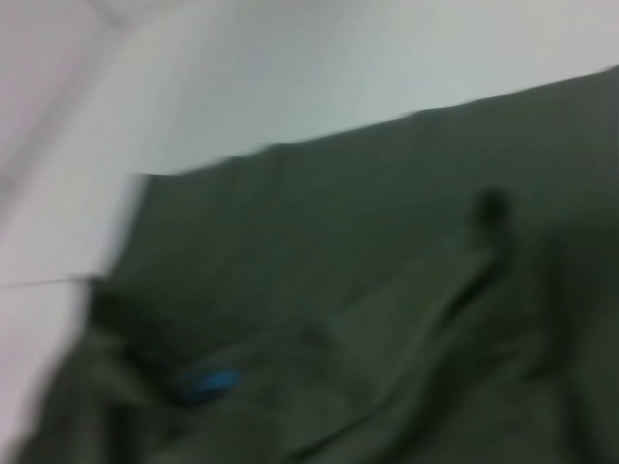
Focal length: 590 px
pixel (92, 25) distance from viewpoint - 109.3 cm
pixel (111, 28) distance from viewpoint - 112.2 cm
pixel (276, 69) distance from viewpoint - 84.6 cm
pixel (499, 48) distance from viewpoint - 57.3 cm
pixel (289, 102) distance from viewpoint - 76.0 cm
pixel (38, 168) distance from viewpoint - 100.1 cm
